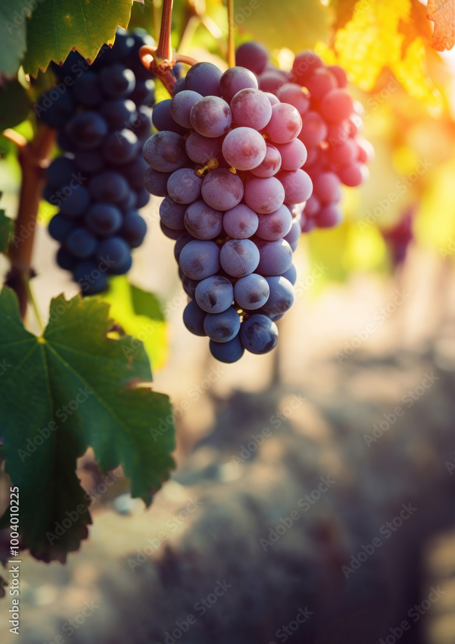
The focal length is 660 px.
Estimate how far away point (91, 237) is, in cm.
38.6
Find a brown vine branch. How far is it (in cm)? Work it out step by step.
Pixel: (27, 208)
Opposite edges: (21, 316), (40, 125)
Apparent size = sqrt((40 - 21)^2 + (316 - 125)^2) = 192 px
Physical size ≈ 11.5 cm
Distance = focal length * physical size / apparent size = 660 * 11.5 / 192 = 39.5 cm
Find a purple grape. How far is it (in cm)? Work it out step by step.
Pixel: (244, 148)
Opposite edges: (224, 138), (263, 159)
Apparent size = sqrt((263 - 224)^2 + (159 - 138)^2) = 44 px
Physical size ≈ 1.8 cm
Distance = focal length * physical size / apparent size = 660 * 1.8 / 44 = 27.0 cm
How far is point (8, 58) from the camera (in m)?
0.283
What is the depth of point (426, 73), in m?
0.383
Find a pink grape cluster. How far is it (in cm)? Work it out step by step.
Pixel: (231, 204)
Opposite edges: (213, 65), (241, 353)
Apparent size = sqrt((241 - 213)^2 + (353 - 65)^2) = 289 px
Physical size ≈ 12.5 cm
Distance = focal length * physical size / apparent size = 660 * 12.5 / 289 = 28.5 cm
